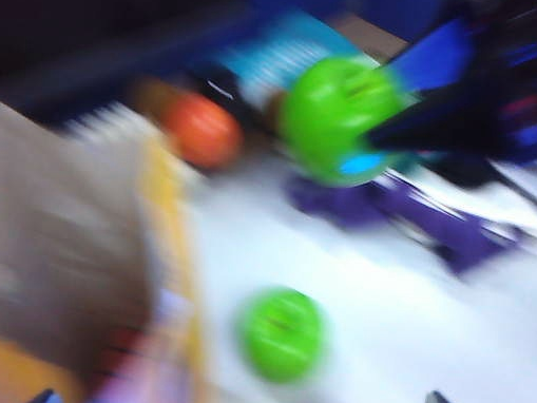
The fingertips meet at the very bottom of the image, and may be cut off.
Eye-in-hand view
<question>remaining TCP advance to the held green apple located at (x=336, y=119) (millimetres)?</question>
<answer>Approx. 200 millimetres.</answer>
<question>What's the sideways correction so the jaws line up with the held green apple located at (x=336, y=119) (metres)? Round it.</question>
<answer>0.04 metres right.</answer>
